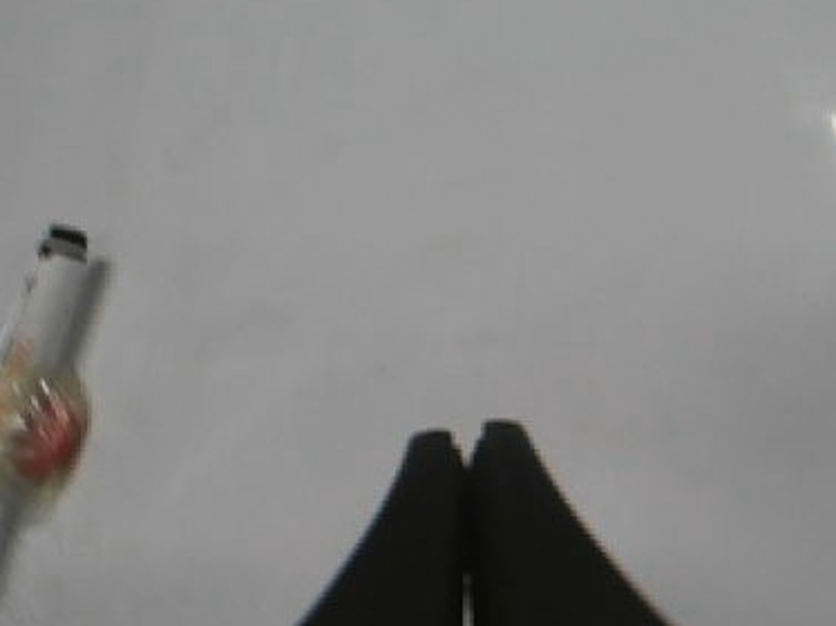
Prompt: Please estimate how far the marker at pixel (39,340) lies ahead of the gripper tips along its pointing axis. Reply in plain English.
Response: Approximately 243 mm.

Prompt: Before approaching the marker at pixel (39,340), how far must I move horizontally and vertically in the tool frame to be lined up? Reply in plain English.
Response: It's 146 mm left and 104 mm down.

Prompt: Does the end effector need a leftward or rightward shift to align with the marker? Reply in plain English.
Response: Left.

